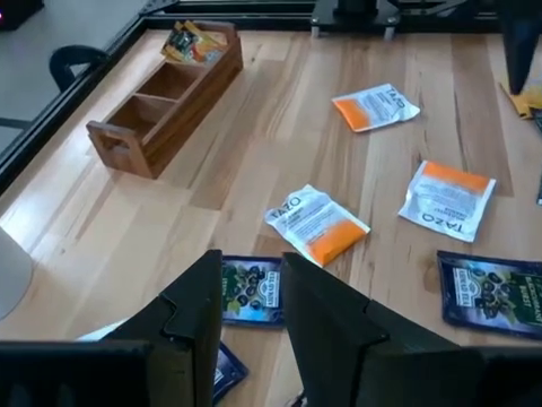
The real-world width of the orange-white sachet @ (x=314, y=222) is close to 0.08 meters.
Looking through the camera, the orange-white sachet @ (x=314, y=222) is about 0.35 meters away.
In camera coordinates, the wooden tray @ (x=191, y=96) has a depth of 0.44 meters.
